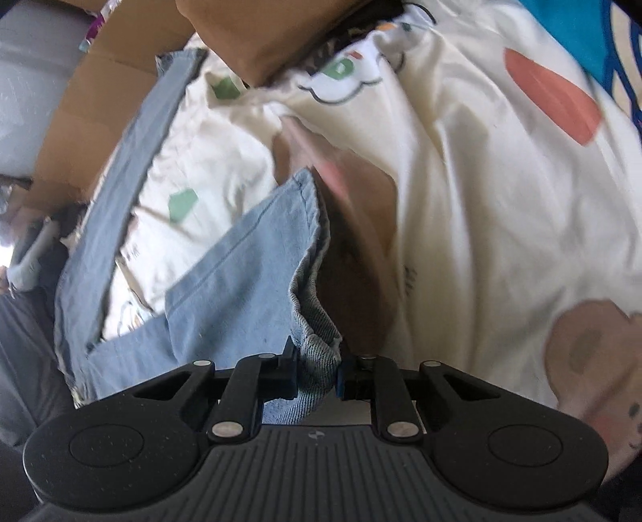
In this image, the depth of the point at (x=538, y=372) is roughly 16.2 cm.
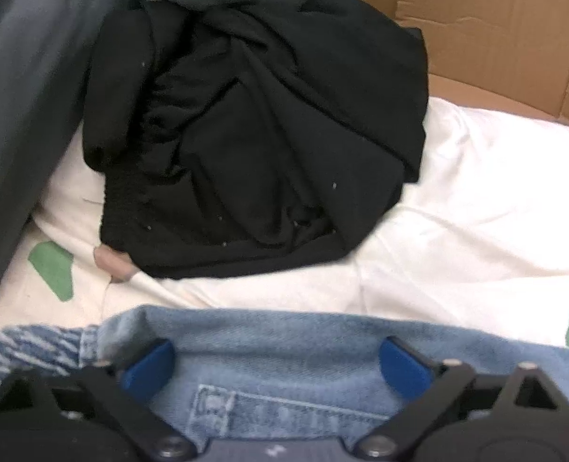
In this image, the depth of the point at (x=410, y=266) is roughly 20.2 cm.
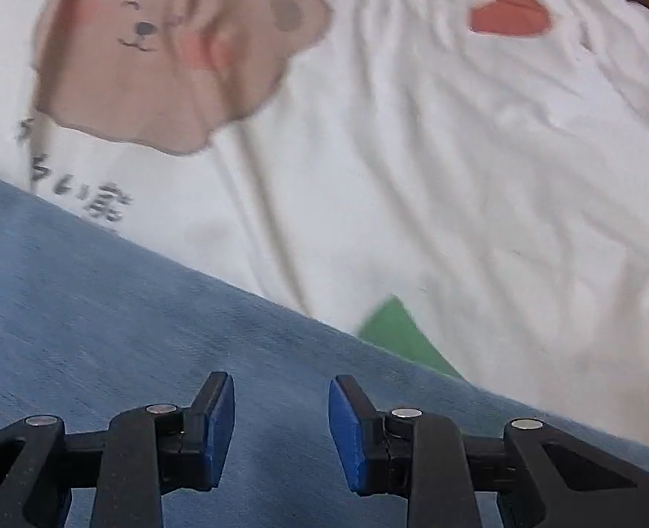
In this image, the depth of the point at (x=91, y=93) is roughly 28.0 cm.
